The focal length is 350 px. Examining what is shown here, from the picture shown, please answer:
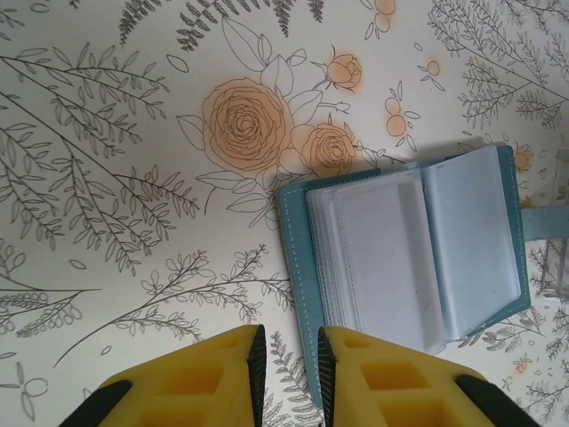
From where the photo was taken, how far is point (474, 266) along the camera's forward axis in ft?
0.626

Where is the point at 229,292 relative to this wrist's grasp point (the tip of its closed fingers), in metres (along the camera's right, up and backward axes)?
(-0.026, 0.001, -0.053)

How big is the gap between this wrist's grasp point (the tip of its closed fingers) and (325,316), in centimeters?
6.3

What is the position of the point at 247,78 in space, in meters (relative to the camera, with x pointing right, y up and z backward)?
(-0.017, 0.057, -0.147)

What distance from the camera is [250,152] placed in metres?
0.148

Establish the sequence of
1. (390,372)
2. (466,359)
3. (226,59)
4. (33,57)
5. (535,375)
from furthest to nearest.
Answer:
(535,375) → (466,359) → (226,59) → (33,57) → (390,372)

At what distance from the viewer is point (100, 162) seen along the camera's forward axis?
4.94 inches

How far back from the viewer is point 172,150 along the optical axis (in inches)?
5.34

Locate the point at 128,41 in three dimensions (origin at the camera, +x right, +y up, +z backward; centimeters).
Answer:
(-5.9, 6.4, -12.8)

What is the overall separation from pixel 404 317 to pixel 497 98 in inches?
5.81

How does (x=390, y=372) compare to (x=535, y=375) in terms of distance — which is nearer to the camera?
(x=390, y=372)

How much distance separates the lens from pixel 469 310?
0.191 m

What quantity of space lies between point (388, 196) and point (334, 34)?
3.18 inches

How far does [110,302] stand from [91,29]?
99 mm

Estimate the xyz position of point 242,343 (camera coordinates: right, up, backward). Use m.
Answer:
(-0.010, -0.029, -0.078)

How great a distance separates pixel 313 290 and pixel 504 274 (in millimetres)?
127

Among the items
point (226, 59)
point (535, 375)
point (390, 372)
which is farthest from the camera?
point (535, 375)

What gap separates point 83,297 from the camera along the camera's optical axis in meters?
0.125

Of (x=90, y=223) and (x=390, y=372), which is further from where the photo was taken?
(x=90, y=223)

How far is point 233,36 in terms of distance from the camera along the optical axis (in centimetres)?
14.4

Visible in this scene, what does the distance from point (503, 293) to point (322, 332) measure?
0.168 m

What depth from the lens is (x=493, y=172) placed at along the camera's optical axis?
197mm

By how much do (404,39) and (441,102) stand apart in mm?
40

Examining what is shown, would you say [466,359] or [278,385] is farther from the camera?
[466,359]

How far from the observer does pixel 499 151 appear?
20.4 cm

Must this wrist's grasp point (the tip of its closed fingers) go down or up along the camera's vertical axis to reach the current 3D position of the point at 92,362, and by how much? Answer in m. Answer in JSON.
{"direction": "down", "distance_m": 0.020}

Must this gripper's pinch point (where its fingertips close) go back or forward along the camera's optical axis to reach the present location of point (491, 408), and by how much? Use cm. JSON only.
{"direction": "back", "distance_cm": 4.0}
